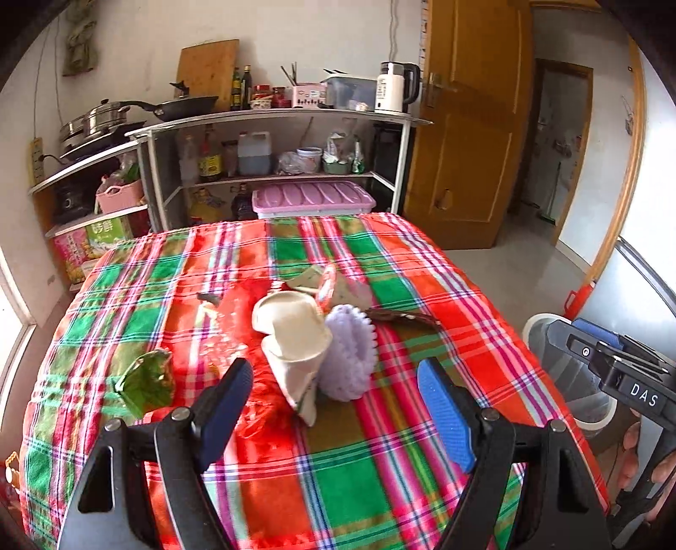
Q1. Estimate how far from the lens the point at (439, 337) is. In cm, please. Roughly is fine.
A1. 25

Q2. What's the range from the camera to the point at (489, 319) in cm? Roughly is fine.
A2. 27

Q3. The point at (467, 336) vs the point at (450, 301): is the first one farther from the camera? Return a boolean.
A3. false

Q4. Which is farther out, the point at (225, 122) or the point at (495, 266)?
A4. point at (495, 266)

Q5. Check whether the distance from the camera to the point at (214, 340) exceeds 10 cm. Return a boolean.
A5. true

